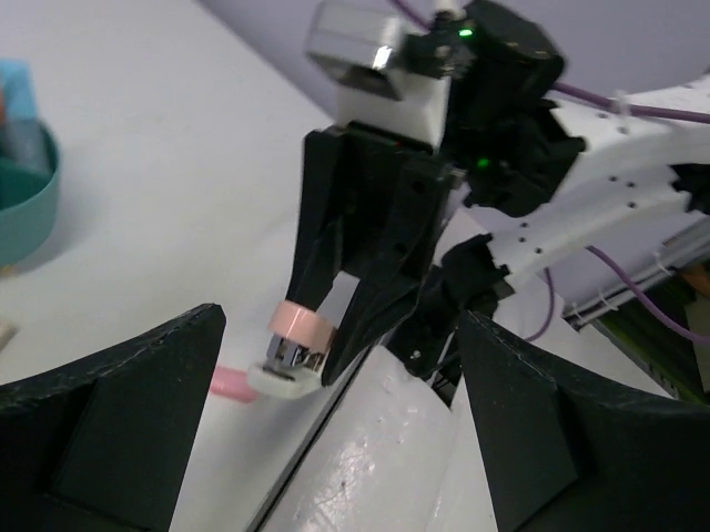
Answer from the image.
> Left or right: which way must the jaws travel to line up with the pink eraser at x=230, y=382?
left
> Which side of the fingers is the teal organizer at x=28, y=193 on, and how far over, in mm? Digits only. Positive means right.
-267
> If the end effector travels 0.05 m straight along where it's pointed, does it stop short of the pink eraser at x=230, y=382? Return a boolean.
True
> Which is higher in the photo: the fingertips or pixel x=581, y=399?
The fingertips
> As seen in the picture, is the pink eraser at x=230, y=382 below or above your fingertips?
Below
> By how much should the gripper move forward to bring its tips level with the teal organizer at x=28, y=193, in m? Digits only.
0.192
